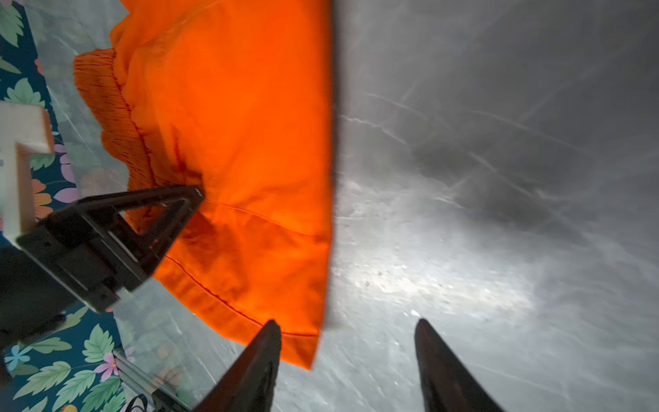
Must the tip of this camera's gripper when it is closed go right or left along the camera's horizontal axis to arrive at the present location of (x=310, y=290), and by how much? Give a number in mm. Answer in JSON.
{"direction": "left", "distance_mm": 27}

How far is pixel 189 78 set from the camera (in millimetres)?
183

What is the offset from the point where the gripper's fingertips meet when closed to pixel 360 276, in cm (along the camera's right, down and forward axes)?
(1.3, 0.3, 7.8)

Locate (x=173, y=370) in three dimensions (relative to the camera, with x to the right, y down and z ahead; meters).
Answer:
(-0.287, 0.269, 0.386)

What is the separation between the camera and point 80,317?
513 millimetres

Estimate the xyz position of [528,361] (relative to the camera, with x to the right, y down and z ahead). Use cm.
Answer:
(10.3, 8.5, 12.9)

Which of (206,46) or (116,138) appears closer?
(206,46)

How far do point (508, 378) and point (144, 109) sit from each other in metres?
0.37

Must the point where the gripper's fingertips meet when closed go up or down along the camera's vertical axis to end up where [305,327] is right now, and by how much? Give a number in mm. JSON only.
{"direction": "down", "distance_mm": 54}

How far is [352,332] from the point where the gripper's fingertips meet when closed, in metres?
0.10

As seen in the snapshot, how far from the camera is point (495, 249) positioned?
0.417ft

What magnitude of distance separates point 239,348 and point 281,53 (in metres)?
0.29

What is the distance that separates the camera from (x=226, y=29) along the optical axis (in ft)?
0.52

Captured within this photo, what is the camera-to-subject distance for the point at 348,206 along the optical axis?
165 mm

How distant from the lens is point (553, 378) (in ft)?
0.41

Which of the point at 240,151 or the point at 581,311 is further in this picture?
the point at 240,151

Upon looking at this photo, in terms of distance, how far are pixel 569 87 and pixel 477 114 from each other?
3.6 cm

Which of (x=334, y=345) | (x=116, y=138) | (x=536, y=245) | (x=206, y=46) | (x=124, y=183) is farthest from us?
(x=124, y=183)

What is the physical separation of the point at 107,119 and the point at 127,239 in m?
0.18

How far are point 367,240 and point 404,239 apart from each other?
0.085 feet

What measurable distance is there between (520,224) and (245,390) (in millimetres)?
137

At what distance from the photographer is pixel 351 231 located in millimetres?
168

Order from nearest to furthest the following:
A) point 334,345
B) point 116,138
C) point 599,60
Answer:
1. point 599,60
2. point 334,345
3. point 116,138

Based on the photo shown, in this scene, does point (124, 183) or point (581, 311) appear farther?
point (124, 183)

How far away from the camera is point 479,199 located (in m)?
0.13

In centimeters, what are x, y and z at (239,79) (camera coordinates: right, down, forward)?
(-7.4, -7.9, 16.2)

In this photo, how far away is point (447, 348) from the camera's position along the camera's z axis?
0.07 m
